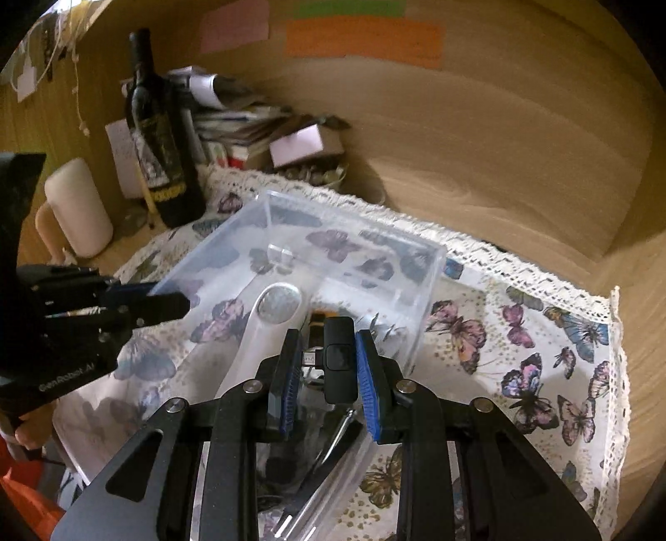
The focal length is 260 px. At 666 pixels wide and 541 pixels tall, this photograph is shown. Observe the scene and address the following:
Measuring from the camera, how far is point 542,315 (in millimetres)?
208

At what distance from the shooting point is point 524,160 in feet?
0.71

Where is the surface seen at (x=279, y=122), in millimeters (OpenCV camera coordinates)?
(-63, -204, 295)

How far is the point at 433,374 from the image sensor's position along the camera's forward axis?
180mm

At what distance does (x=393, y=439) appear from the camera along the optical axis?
0.06 m

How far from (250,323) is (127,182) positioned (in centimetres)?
37.3

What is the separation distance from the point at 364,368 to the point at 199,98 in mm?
336

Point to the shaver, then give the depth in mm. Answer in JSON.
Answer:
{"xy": [266, 328], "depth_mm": 167}

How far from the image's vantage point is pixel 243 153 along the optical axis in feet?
0.91

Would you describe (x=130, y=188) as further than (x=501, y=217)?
Yes

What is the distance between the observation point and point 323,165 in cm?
30.9

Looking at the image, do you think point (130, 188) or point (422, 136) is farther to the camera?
point (130, 188)

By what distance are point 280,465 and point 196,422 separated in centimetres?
9.6

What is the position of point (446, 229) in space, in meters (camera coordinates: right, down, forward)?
(0.132, -0.052, 0.258)

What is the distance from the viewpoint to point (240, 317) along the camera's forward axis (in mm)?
212

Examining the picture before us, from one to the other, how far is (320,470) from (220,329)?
138mm

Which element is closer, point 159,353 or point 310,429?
point 310,429

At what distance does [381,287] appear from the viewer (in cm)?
23.4

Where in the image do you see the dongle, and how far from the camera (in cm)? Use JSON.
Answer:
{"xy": [340, 357], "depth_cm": 11.0}
